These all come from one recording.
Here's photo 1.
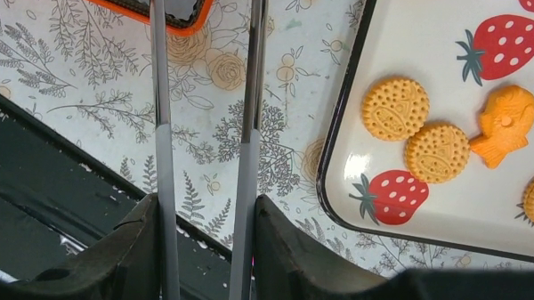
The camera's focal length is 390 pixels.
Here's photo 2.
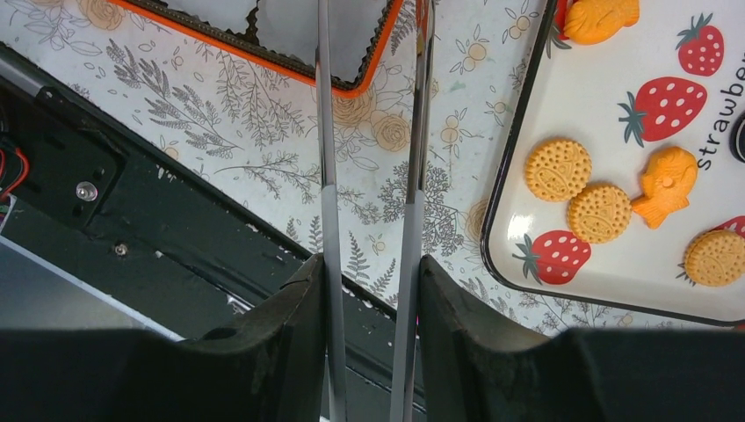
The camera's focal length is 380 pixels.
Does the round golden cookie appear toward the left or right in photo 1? Right
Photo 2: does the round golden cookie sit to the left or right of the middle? Right
